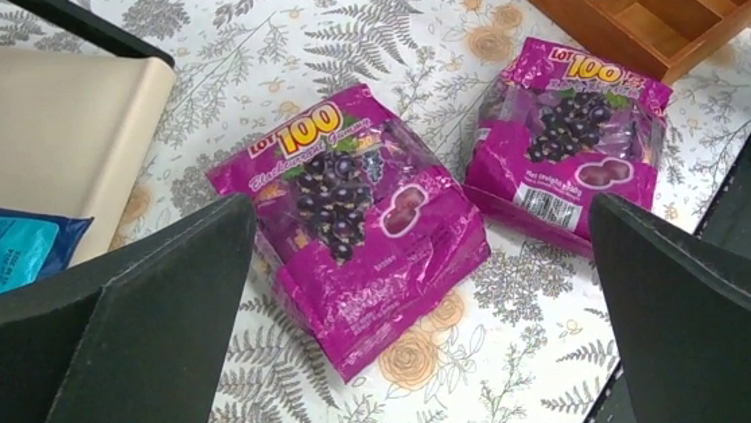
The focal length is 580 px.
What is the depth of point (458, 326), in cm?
40.1
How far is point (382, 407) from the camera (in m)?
0.370
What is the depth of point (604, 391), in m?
0.385
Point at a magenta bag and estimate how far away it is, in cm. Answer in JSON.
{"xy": [373, 233], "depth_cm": 37.3}
